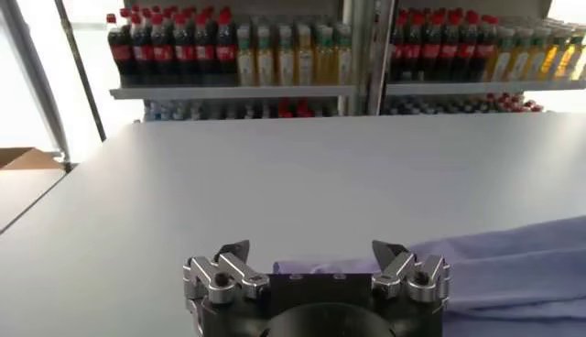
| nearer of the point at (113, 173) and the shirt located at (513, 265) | The shirt located at (513, 265) |
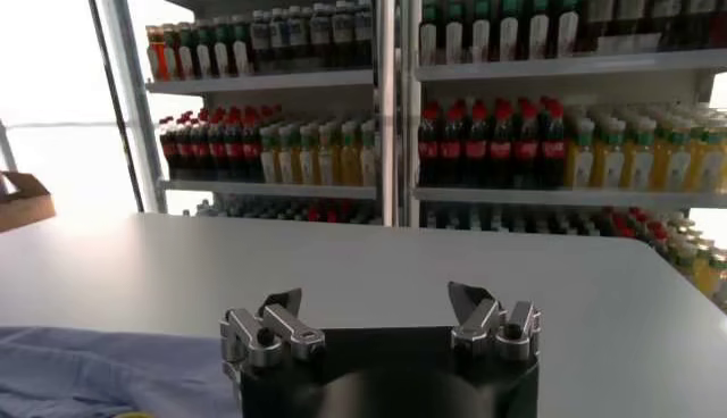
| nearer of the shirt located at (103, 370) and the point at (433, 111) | The shirt located at (103, 370) |
